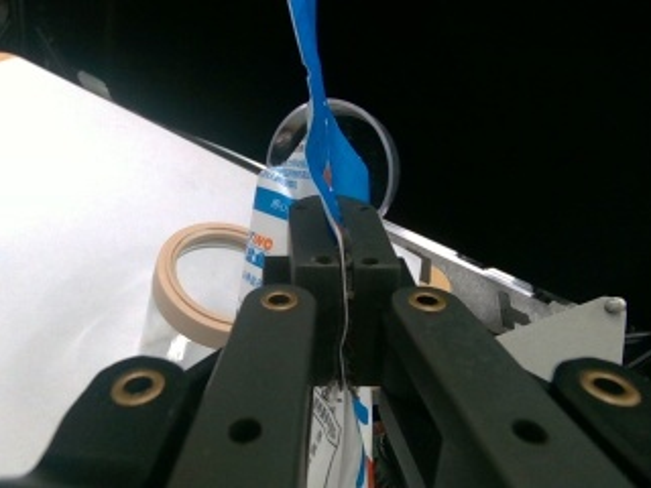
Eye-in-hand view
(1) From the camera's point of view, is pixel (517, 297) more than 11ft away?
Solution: no
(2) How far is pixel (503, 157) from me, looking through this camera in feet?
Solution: roughly 4.1ft
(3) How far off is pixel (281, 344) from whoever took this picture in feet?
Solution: roughly 0.2ft
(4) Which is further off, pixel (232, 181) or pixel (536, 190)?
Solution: pixel (536, 190)
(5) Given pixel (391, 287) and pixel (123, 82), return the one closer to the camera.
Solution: pixel (391, 287)
